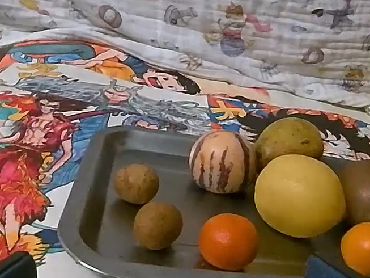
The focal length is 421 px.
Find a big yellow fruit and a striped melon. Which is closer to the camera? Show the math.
Big yellow fruit: pixel (299, 196), depth: about 25.8 cm
Striped melon: pixel (221, 165), depth: about 30.5 cm
Comparison: 25.8 < 30.5
Answer: big yellow fruit
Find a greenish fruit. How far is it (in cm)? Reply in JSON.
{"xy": [289, 142], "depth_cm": 33.2}
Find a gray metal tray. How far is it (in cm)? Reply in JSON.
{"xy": [93, 214], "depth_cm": 25.5}
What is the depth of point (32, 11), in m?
0.60
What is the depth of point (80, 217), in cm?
23.4
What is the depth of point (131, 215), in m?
0.27
